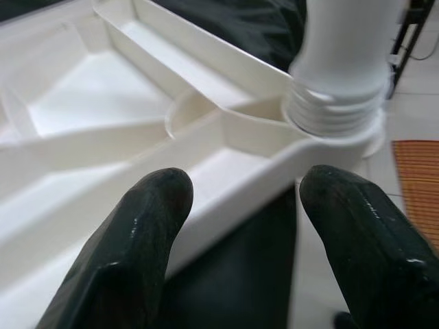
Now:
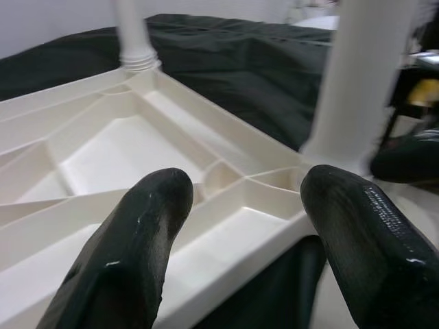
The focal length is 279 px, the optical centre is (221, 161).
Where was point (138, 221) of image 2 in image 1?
on the gripper
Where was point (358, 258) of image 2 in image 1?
on the gripper
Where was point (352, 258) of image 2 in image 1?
on the gripper
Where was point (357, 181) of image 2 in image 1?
on the gripper
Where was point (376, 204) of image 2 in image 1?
on the gripper
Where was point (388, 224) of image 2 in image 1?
on the gripper
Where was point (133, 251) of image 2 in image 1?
on the gripper
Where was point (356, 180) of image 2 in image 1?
on the gripper
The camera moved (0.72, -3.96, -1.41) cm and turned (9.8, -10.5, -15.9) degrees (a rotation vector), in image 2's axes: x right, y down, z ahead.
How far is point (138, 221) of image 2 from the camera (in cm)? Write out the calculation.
Match in image 1: it moves with the camera, so can't triangulate
Estimated depth ≈ 6.4 cm
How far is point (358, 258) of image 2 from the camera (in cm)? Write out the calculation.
Match in image 1: it moves with the camera, so can't triangulate
Estimated depth ≈ 6.6 cm
